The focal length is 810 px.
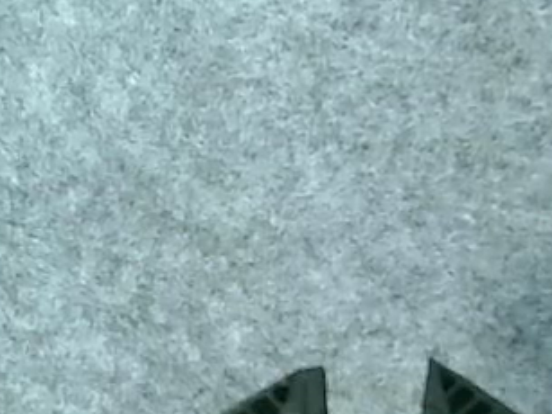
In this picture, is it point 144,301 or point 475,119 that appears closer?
point 475,119

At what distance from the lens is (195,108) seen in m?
0.186

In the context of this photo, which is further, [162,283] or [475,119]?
[162,283]

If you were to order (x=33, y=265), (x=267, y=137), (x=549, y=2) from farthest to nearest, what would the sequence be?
(x=33, y=265)
(x=267, y=137)
(x=549, y=2)

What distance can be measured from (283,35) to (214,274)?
55 mm

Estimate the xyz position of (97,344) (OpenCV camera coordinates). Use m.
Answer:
(-0.042, 0.033, 0.200)

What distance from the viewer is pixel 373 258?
0.168 metres

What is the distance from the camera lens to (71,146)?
7.92 inches

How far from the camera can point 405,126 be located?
0.540 ft

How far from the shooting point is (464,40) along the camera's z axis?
0.522 ft

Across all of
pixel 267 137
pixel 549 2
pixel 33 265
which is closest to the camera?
pixel 549 2

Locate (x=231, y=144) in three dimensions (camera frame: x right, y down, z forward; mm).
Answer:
(-10, -14, 182)

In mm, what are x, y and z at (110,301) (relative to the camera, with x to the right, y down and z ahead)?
(-39, 23, 198)

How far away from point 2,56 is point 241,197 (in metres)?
0.072

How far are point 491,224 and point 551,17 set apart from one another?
0.041 meters

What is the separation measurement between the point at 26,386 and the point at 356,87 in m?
0.112

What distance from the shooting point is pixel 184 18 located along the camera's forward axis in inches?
7.35

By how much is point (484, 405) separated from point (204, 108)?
0.098 m

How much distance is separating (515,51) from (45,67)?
11.1 cm

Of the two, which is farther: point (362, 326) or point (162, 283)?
point (162, 283)

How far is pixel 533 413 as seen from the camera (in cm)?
15.4

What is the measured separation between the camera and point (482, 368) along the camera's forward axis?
158mm

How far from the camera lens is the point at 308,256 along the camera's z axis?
0.574ft
